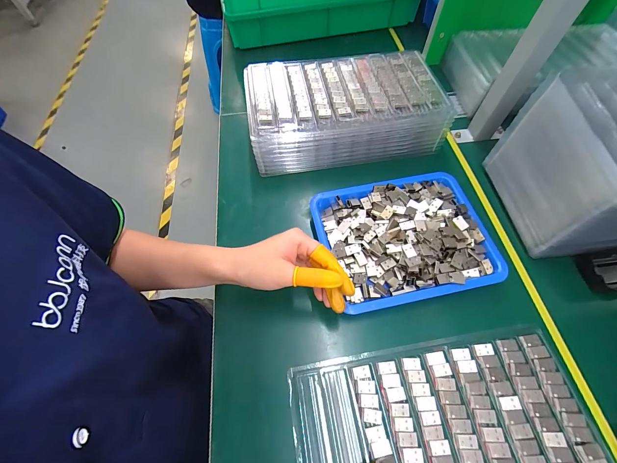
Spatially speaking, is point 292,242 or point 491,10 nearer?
point 292,242

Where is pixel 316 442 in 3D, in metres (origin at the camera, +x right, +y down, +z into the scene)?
(0.008, 0.213, 0.286)

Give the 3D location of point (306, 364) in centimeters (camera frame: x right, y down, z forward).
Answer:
(-0.2, 14.8, 31.7)

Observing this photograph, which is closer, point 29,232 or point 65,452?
point 65,452

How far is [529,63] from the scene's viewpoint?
375 mm

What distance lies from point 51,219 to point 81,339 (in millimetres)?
93

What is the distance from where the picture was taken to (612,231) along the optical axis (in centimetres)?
31.7

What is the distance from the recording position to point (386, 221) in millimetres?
379

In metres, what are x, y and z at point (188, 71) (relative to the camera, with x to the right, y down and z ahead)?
(-0.819, -1.093, 1.934)

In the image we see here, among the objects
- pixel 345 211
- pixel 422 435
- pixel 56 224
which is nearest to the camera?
pixel 56 224

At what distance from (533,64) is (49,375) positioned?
0.588 metres

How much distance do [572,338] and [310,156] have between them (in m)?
0.429

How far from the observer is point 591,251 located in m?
0.355

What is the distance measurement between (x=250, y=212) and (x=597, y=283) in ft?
1.504

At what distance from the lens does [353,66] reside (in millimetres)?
455

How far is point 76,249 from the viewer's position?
0.742 feet

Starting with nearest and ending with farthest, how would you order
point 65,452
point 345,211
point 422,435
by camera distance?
point 65,452 → point 422,435 → point 345,211

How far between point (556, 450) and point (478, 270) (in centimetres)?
18.0

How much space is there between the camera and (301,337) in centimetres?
33.5

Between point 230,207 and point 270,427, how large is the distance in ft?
0.933

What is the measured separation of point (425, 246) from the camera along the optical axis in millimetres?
350

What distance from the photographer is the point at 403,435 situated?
279 millimetres
